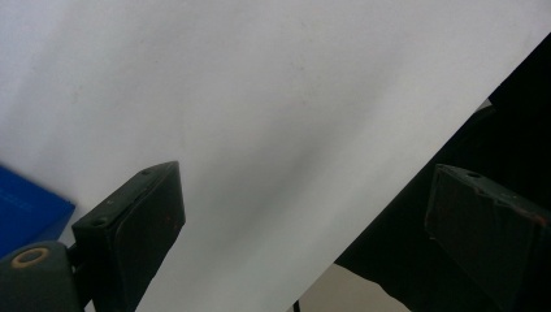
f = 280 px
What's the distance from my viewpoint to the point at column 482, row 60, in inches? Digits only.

7.5

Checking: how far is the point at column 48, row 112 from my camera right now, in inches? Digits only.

6.2

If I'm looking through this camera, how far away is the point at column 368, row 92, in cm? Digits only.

18.7

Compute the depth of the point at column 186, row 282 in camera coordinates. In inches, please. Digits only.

8.3

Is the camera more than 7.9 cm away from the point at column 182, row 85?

yep

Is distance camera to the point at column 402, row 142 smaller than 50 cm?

yep

